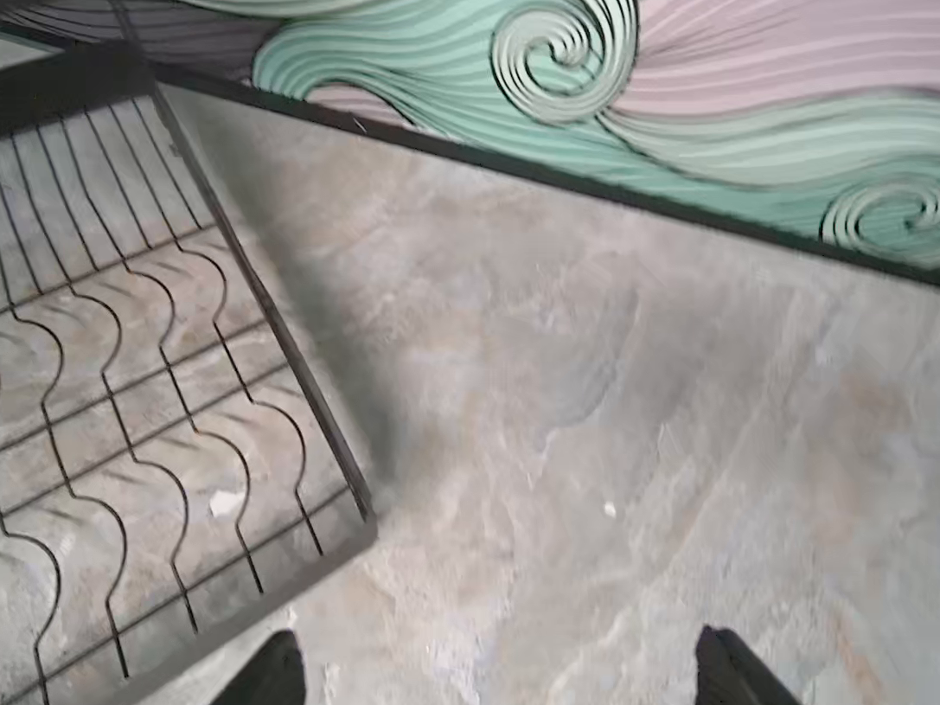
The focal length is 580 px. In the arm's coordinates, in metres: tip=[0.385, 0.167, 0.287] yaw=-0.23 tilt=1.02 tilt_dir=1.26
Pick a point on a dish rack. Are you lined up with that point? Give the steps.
Dish rack: at (1, 401)
Spot straight below the gripper: (427, 701)
Gap right in the image ≈ -0.282 m
Gap up in the image ≈ 0.149 m
Image right, in the arm's axes = (cos(yaw), sin(yaw)) = (cos(-0.23), sin(-0.23)) = (0.974, -0.228)
Image up, in the arm's axes = (-sin(yaw), cos(yaw)) = (0.228, 0.974)
Move = gap right · image right + gap up · image up = -0.282 · (0.974, -0.228) + 0.149 · (0.228, 0.974) = (-0.241, 0.209) m
Target = tip + move = (0.385, 0.167) + (-0.241, 0.209) = (0.144, 0.376) m
Distance to move = √((-0.241)² + 0.209²) = 0.319 m
Lined up (within 0.02 m)? 0.319 ≥ 0.02, so no
